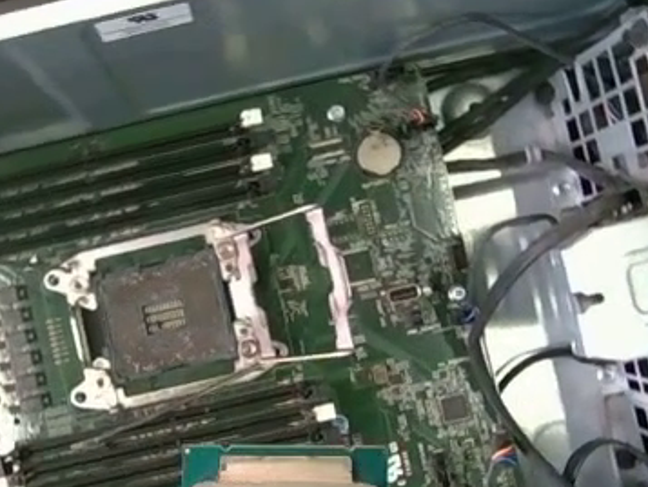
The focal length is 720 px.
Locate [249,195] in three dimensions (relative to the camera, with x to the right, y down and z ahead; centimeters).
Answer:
(-3.5, -2.2, 33.2)

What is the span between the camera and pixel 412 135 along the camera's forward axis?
348mm

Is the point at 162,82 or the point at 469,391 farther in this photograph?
the point at 469,391

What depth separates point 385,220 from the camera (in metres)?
0.34

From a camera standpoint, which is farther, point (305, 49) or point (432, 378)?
point (432, 378)

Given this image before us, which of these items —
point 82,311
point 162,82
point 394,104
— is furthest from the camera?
point 394,104

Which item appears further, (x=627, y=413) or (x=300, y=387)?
(x=627, y=413)

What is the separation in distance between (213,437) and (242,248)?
3.43 inches

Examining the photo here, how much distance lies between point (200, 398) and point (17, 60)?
0.17 m

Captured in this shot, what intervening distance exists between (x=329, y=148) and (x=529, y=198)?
103 millimetres

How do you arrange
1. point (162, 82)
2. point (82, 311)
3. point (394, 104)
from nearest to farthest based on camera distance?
1. point (162, 82)
2. point (82, 311)
3. point (394, 104)

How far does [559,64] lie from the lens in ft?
1.16

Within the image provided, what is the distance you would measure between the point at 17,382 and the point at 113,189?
99mm

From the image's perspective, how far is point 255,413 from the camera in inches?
12.92

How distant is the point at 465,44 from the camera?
34.7 cm

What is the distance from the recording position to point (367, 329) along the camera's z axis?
0.34 meters

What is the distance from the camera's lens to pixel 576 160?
0.35m

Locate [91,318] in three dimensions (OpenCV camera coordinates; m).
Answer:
(-0.108, 0.035, 0.324)

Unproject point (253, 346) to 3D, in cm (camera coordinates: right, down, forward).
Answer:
(-3.3, 4.7, 32.6)

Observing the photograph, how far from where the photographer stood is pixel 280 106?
13.48 inches

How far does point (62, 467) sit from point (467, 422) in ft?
0.62

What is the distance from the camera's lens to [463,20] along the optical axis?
309 millimetres

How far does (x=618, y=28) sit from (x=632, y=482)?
0.701 ft
